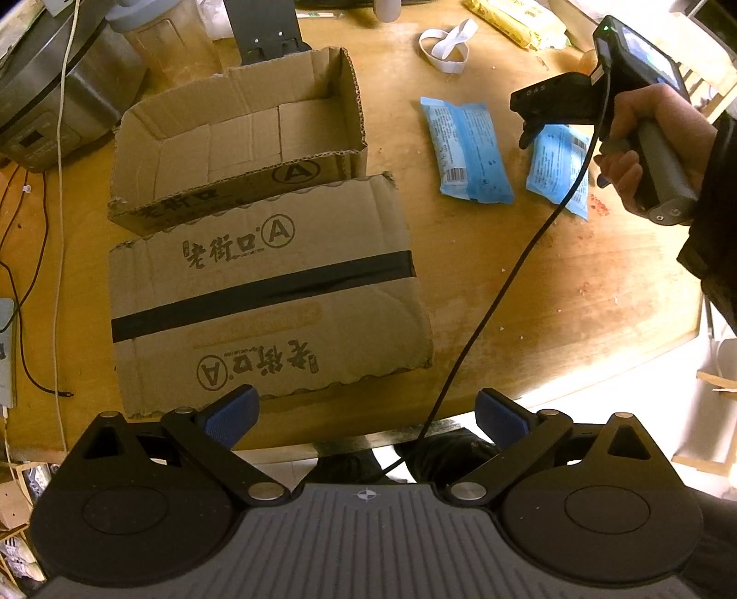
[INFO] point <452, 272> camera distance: 30.1 cm
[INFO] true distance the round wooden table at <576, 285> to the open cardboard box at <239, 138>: 38.1 cm
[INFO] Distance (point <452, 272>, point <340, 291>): 13.3 cm
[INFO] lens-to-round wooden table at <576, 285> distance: 30.1 cm
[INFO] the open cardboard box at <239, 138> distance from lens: 31.0 cm
